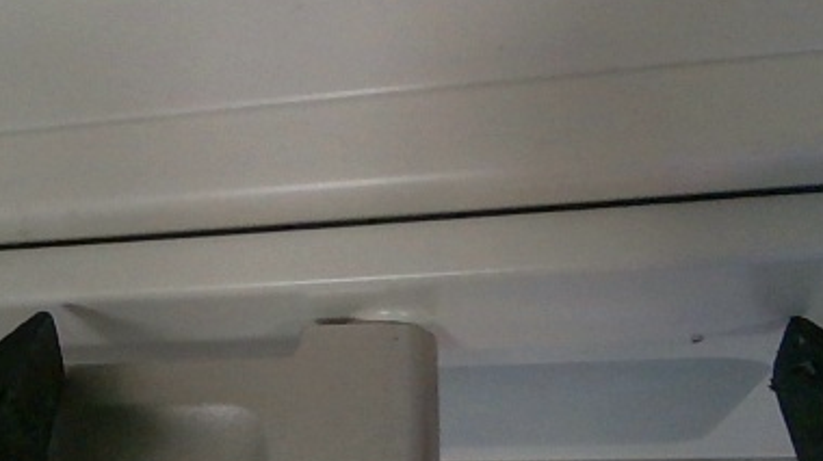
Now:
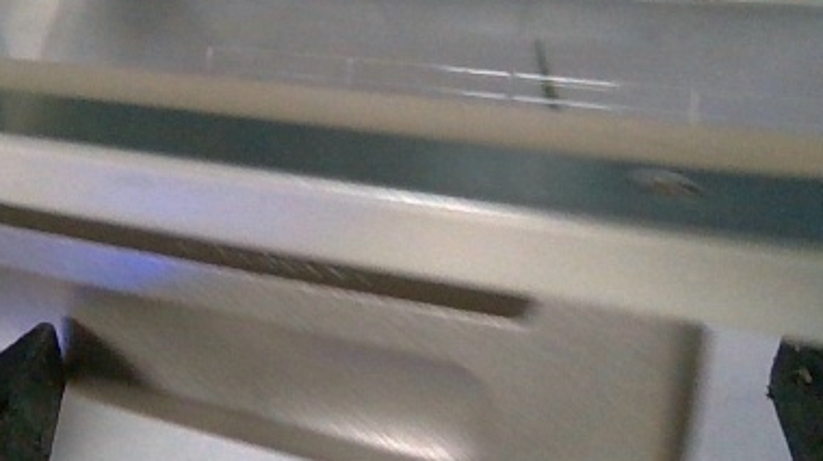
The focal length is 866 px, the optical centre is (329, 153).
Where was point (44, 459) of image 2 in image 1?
on the gripper
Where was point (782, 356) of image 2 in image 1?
on the gripper
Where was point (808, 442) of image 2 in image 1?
on the gripper
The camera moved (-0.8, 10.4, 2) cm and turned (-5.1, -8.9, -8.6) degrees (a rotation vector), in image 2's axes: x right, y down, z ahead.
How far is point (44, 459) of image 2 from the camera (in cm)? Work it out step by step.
In image 1: it moves with the camera, so can't triangulate
Depth by eye ~ 9.2 cm
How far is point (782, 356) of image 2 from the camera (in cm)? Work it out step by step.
In image 1: it moves with the camera, so can't triangulate
Depth by eye ~ 9.7 cm
